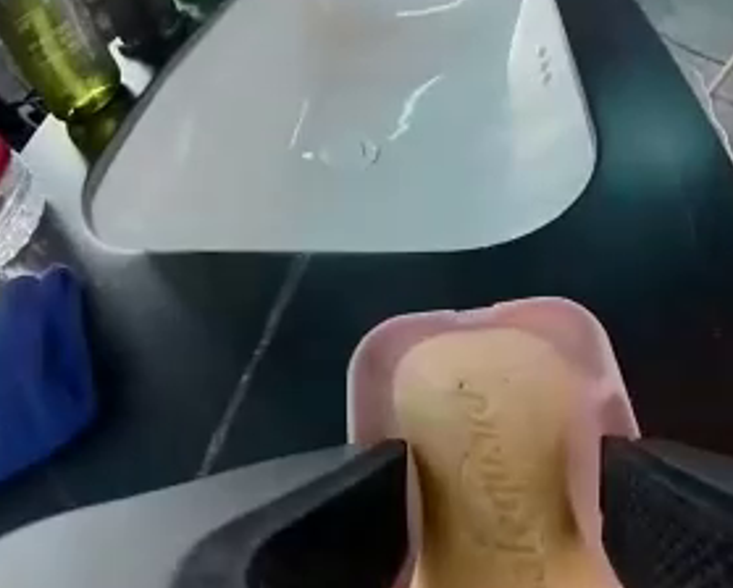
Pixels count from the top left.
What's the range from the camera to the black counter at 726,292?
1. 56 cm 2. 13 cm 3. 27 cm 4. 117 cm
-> 2. 13 cm
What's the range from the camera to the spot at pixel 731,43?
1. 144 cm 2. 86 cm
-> 1. 144 cm
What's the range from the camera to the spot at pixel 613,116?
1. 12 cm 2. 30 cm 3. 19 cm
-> 3. 19 cm
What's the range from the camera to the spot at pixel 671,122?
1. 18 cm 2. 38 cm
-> 1. 18 cm
